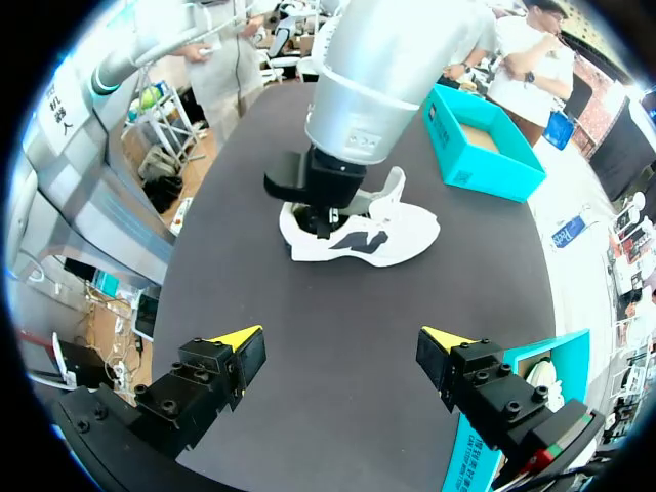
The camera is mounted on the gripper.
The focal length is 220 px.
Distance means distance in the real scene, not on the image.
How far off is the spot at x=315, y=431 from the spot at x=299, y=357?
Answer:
It's about 14.1 cm.
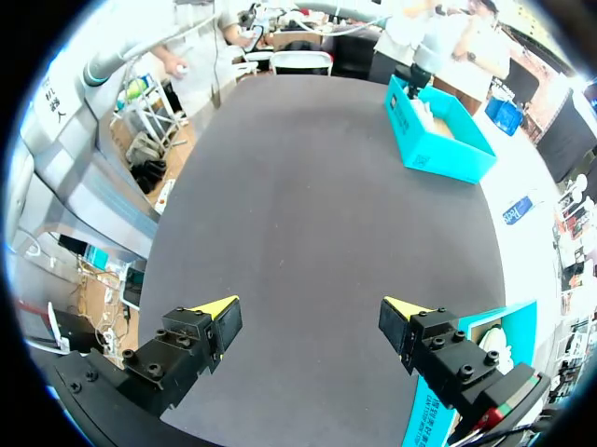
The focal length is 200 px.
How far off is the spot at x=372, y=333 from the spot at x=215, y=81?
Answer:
It's about 124.9 cm.
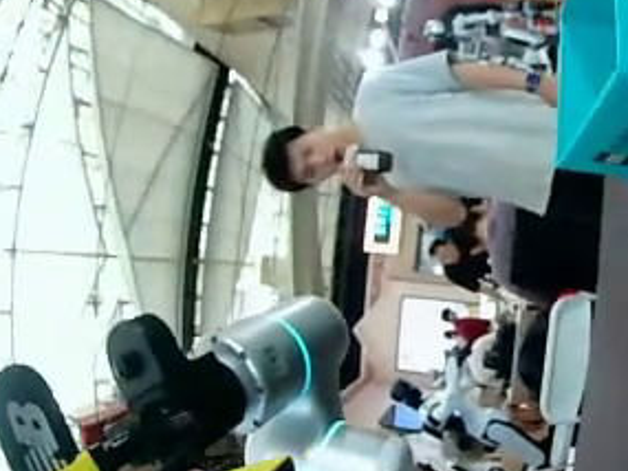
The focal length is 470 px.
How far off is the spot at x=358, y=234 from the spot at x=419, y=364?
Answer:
It's about 230.4 cm.
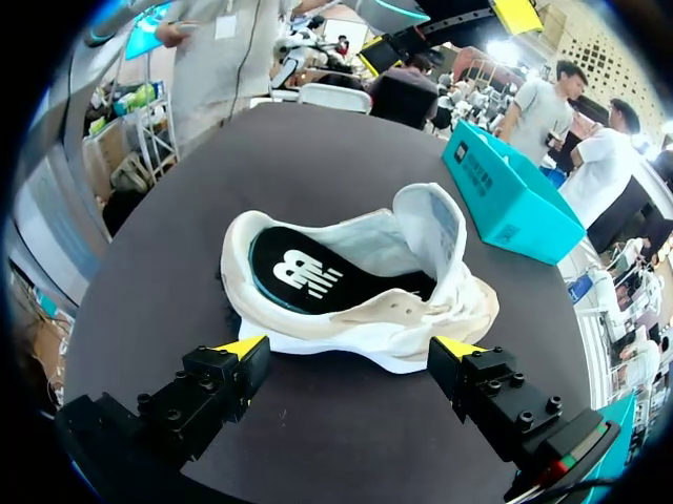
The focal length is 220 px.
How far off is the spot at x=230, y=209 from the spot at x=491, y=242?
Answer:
It's about 45.5 cm.
